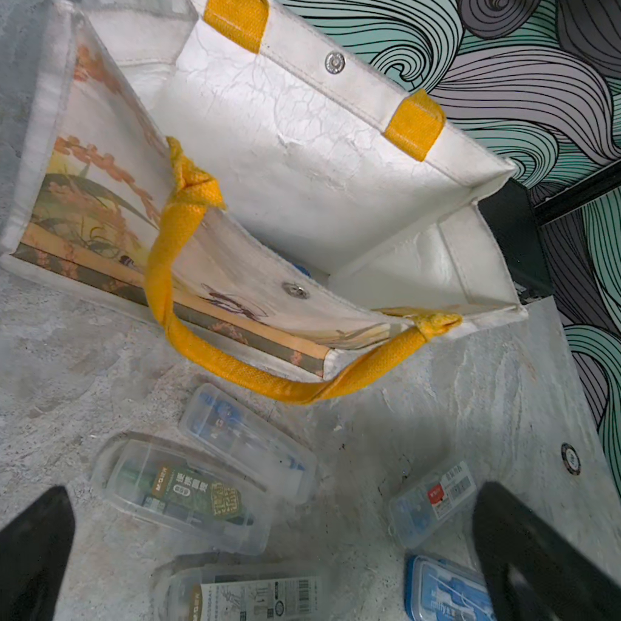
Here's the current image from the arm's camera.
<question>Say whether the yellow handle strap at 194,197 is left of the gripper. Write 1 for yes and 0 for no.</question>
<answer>1</answer>
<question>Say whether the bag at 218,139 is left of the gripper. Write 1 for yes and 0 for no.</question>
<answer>1</answer>
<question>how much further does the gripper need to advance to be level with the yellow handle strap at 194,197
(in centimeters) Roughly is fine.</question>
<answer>10</answer>
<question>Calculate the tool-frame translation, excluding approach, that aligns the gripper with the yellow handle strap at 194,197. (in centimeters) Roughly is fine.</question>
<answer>3 to the left, 4 up</answer>
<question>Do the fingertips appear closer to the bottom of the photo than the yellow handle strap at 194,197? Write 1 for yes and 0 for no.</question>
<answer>1</answer>
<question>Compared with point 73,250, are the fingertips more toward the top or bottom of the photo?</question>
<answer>bottom</answer>
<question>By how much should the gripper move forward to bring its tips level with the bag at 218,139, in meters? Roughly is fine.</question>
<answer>0.25</answer>
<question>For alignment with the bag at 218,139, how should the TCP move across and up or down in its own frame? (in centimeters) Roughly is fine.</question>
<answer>4 to the left, 3 up</answer>
